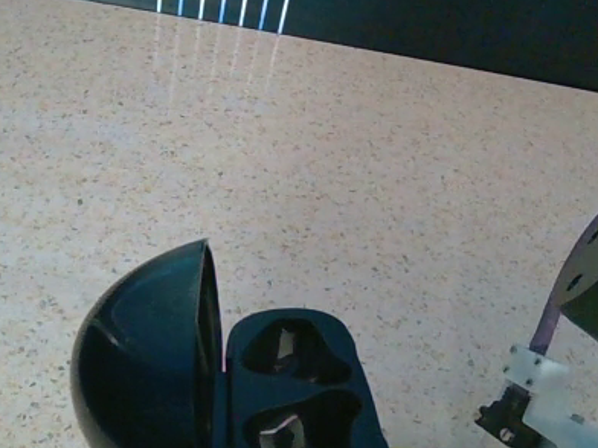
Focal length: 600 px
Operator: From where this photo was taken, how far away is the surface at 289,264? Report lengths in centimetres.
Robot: Approximately 37.3cm.
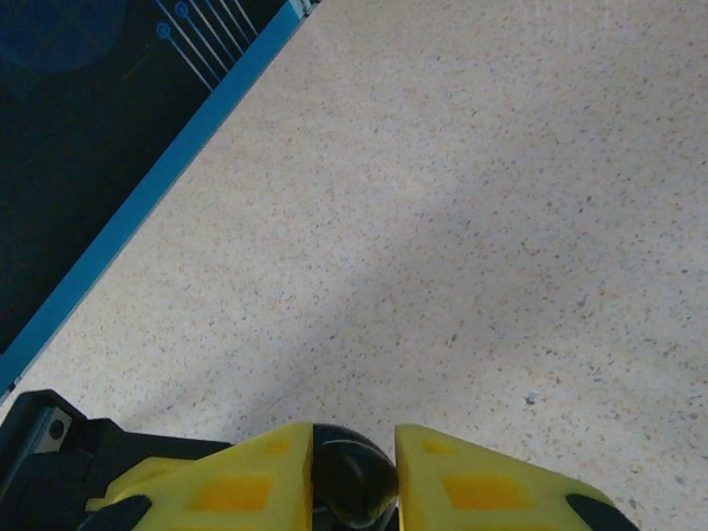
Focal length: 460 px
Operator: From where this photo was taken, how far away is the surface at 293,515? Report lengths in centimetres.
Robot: Approximately 6.1cm.
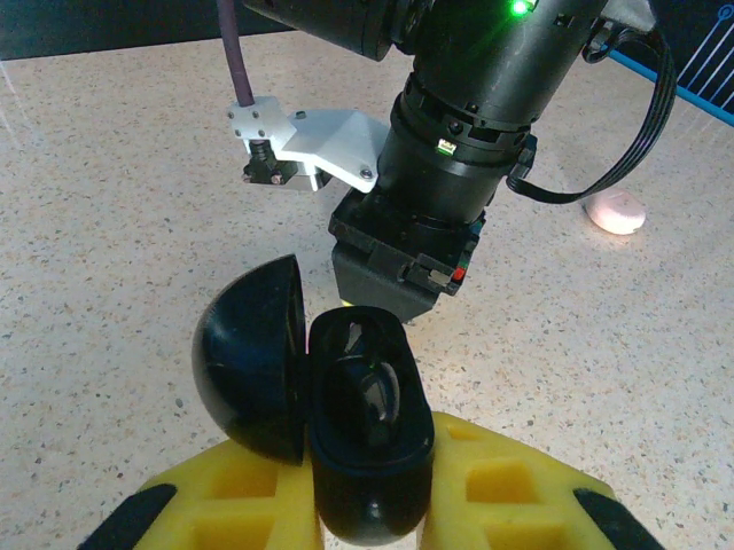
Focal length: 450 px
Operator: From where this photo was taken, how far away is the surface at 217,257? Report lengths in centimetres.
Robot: Approximately 30.3cm.
